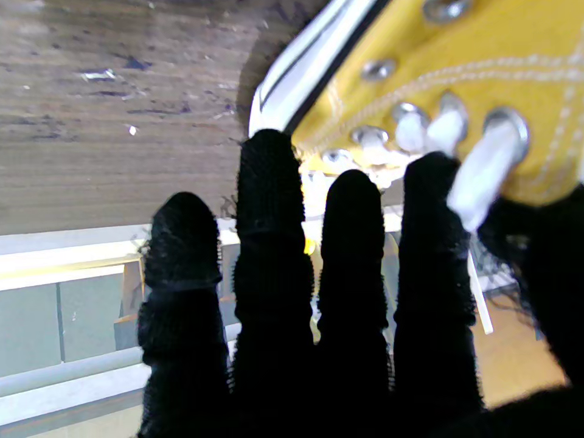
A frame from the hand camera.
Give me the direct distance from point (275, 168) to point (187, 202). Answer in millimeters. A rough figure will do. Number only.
27
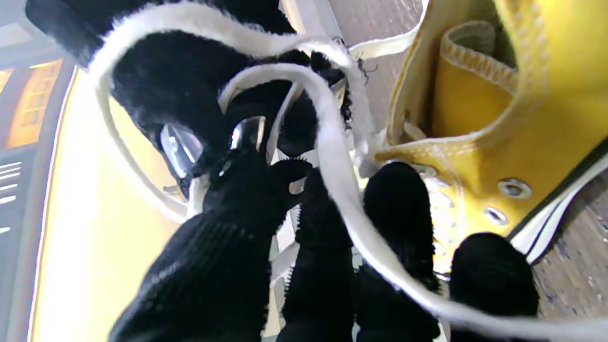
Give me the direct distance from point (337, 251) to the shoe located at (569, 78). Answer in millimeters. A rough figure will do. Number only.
76
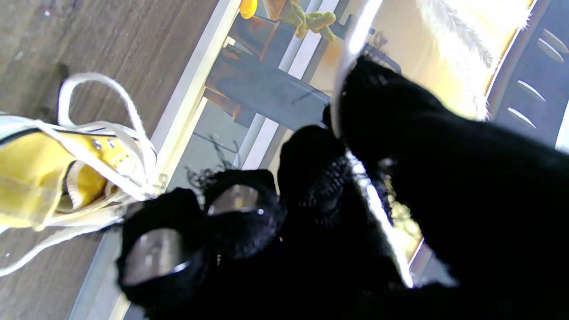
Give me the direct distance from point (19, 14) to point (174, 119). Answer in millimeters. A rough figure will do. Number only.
267
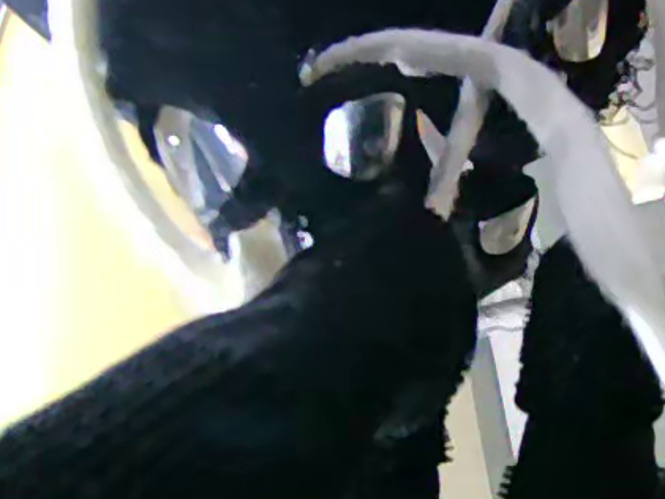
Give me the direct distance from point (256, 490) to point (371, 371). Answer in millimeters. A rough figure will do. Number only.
18
